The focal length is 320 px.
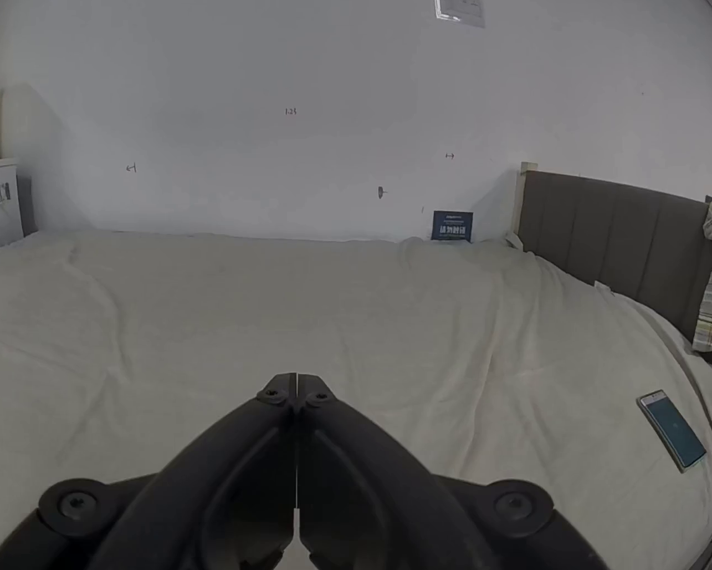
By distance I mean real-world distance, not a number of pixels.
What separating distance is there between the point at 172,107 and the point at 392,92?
2.730 feet

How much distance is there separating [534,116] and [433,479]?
148.9cm

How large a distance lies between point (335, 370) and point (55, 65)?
5.458 ft

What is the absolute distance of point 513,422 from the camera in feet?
1.198

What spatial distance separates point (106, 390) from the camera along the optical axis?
310 millimetres

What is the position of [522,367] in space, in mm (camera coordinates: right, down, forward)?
(271, 137, 464)

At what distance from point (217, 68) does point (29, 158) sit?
105.5 centimetres

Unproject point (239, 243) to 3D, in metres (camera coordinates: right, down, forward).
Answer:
(-0.379, -0.130, 0.968)

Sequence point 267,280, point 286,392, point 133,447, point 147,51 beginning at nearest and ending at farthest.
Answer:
point 286,392, point 133,447, point 267,280, point 147,51

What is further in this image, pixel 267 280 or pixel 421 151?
pixel 421 151

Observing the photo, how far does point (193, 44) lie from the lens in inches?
32.03

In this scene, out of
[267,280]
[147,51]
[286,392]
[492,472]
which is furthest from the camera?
[147,51]

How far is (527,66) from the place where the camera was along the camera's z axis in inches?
40.05

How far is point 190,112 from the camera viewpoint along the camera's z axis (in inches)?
36.13

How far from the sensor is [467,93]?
3.410 feet

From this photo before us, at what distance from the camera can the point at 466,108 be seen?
1062 mm

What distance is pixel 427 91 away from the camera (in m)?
1.020

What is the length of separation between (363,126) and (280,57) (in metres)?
0.398

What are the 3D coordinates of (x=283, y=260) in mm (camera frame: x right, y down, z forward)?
(-199, -65, 854)

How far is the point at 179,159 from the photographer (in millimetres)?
977

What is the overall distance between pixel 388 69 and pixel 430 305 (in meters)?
0.872

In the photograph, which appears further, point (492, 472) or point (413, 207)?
point (413, 207)

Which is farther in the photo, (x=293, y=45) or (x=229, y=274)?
(x=293, y=45)
